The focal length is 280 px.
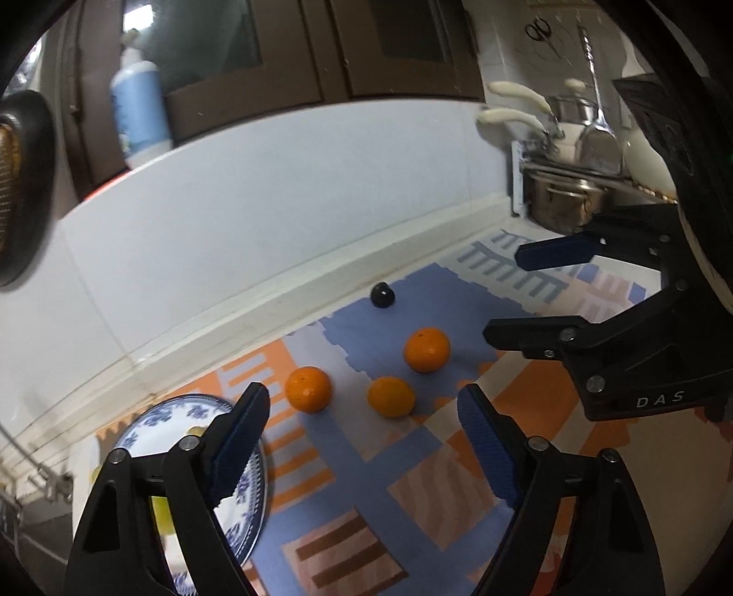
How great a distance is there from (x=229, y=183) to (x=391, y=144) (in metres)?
0.216

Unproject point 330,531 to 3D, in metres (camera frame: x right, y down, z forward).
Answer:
(-0.022, 0.144, 0.142)

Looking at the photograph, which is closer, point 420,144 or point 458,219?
point 420,144

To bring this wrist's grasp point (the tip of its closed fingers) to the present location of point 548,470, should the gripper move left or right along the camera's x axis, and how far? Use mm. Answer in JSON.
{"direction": "right", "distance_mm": 51}

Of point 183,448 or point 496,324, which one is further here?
point 496,324

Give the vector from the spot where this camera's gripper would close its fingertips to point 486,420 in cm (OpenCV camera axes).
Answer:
(4.3, 0.3, -4.5)

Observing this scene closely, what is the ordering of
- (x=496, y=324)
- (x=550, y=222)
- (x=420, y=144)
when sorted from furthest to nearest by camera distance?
(x=550, y=222), (x=420, y=144), (x=496, y=324)

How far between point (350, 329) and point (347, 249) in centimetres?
11.6

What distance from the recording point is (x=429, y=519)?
13.9 centimetres

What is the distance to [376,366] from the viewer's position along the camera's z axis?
261 millimetres

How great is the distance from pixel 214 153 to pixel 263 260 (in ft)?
0.453

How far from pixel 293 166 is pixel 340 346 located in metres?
0.209

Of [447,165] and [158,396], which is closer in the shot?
[158,396]

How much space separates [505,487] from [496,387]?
0.166 metres

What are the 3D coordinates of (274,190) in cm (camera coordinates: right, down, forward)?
(-9.9, -13.5, 28.4)

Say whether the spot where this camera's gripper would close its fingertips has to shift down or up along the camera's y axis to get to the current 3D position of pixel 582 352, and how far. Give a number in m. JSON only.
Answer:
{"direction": "up", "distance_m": 0.020}

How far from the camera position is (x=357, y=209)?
351mm

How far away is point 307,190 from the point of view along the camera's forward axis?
0.304m

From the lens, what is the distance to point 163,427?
0.222 meters

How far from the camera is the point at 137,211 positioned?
206 millimetres

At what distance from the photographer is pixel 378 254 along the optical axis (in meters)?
0.380

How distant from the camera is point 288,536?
14.0 cm

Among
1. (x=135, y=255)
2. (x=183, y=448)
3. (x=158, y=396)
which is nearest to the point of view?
(x=183, y=448)

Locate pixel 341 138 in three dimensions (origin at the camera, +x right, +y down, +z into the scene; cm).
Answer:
(-2.7, -20.9, 29.5)

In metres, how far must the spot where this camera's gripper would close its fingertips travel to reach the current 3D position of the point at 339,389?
0.123

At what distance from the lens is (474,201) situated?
1.522ft

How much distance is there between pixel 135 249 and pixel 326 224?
23.1 centimetres
